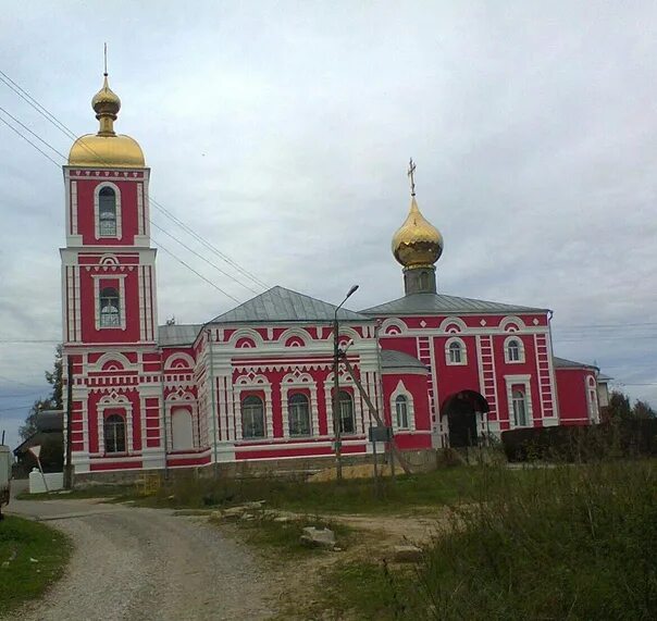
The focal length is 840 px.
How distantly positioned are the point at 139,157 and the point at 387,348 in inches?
514

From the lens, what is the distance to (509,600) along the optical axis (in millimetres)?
5809

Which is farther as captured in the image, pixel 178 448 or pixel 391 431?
pixel 178 448

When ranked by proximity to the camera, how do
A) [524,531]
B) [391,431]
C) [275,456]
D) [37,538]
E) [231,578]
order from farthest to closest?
[275,456], [391,431], [37,538], [231,578], [524,531]

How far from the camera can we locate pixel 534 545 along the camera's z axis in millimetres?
6629

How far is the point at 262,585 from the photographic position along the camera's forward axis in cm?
945

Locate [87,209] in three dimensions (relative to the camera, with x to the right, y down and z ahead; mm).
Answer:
(-9708, -4076, 33938)

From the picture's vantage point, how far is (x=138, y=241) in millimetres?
34125

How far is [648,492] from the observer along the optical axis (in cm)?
658

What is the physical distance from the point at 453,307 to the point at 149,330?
13.2 metres

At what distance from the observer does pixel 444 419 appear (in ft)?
117

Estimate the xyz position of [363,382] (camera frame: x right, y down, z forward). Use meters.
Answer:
(1.34, 2.73, 32.00)

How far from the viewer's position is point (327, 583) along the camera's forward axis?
360 inches

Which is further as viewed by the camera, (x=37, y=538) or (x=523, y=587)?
(x=37, y=538)

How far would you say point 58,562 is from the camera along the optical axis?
39.3ft

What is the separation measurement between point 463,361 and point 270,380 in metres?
9.57

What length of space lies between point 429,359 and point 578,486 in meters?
29.1

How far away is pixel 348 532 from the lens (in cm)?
1285

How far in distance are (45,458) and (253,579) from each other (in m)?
39.0

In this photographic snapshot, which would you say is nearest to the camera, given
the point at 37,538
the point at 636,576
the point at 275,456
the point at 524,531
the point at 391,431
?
the point at 636,576

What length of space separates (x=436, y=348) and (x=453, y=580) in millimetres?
30163

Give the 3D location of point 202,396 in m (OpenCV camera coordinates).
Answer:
(-4.90, 3.35, 32.88)
